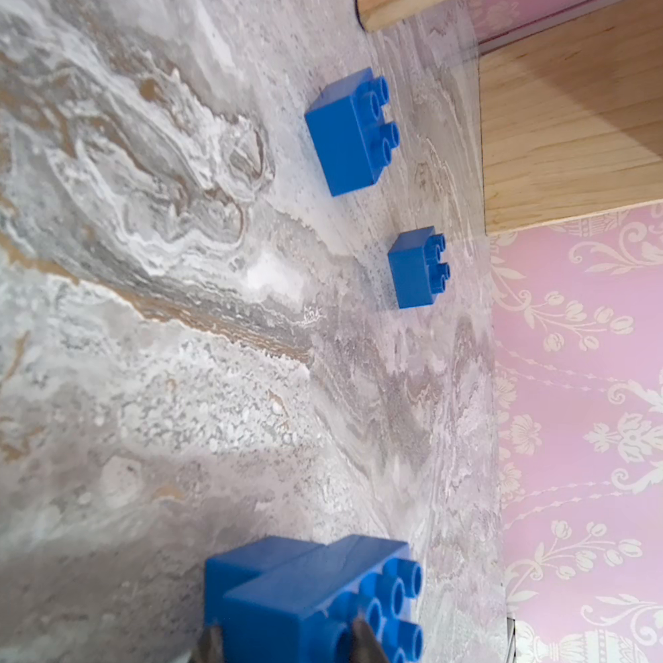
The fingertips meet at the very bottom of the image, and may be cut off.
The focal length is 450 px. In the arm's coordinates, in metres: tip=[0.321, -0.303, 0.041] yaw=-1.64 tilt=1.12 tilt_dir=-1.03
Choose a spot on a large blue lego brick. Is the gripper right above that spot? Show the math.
Large blue lego brick: pixel (297, 620)
Where the gripper would land: (185, 614)
Gap right in the picture ≈ -0.012 m, after correcting for the viewing angle (in raw pixels, the point is right of the landing spot)
Gap up in the picture ≈ 0.010 m
Picture right, in the arm's axes = (cos(yaw), sin(yaw)) = (cos(-1.64), sin(-1.64)) = (-0.069, -0.998)
Picture up, in the arm's axes = (-sin(yaw), cos(yaw)) = (0.998, -0.069)
Move = gap right × picture right + gap up × picture up = -0.012 × (-0.069, -0.998) + 0.010 × (0.998, -0.069) = (0.011, 0.011) m
Goal = tip + move = (0.321, -0.303) + (0.011, 0.011) = (0.332, -0.292) m
Distance to move = √(0.011² + 0.011²) = 0.016 m
Lined up (within 0.02 m)? 0.016 < 0.02, so yes
